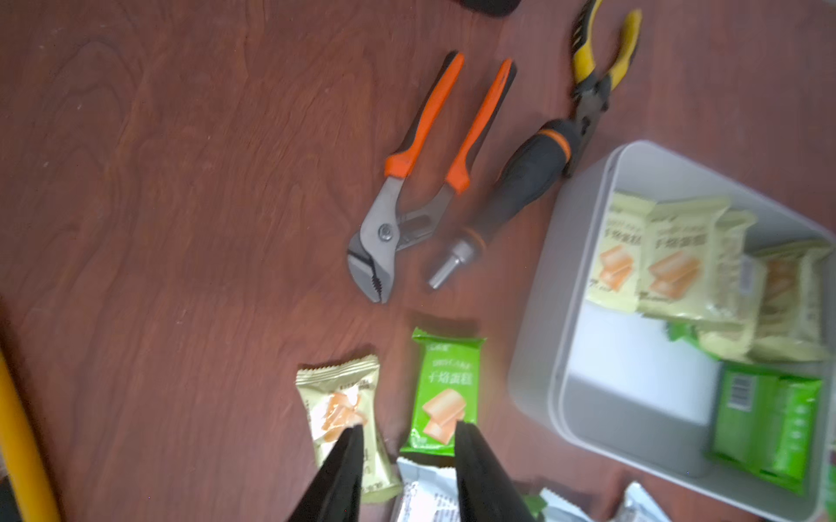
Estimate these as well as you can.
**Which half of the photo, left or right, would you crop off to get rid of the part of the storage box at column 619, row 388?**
Right

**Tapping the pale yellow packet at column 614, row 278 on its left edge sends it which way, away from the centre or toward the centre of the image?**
Away from the centre

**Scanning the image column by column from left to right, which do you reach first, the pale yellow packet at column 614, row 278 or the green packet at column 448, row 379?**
The green packet

